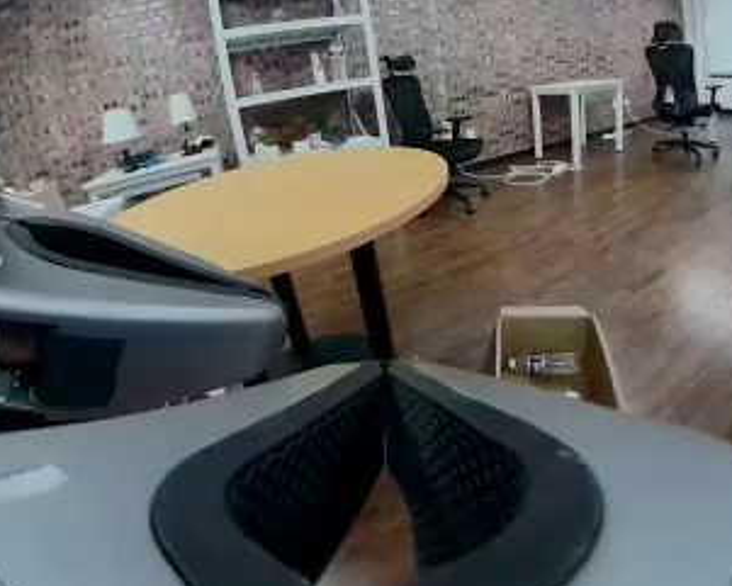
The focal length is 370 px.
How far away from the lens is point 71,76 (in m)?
1.962

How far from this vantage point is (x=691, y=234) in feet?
5.219

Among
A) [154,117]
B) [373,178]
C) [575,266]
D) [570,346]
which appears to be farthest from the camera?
[154,117]

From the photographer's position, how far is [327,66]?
2484mm

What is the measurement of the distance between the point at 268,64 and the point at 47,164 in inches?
75.53

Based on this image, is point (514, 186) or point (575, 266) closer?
point (575, 266)

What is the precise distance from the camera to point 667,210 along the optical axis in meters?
1.874

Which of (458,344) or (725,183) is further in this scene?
(725,183)

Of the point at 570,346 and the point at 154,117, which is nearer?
the point at 570,346

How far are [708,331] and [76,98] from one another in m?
3.887

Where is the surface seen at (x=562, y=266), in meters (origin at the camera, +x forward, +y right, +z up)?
(1.687, 0.973, 0.093)

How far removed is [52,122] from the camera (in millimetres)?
2070

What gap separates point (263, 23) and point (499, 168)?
2502 mm

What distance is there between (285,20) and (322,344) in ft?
7.852

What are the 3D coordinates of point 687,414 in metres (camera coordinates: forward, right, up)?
(0.891, 0.920, -0.424)

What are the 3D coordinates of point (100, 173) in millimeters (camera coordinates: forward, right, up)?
(2370, -2055, 786)

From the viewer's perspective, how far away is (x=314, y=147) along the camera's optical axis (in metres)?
2.308

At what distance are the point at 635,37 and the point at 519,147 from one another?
2.589 m

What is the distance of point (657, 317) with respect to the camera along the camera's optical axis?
1237mm

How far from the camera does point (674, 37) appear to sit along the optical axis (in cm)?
191.4

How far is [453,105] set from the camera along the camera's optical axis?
2979 mm

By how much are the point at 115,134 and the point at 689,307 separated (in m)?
2.896

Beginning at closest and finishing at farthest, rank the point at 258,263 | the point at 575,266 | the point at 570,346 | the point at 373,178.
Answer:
the point at 258,263
the point at 373,178
the point at 570,346
the point at 575,266
